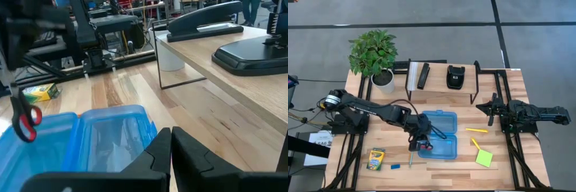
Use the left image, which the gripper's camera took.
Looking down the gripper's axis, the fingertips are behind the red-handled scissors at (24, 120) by 20.7 cm.
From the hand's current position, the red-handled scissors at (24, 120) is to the left.
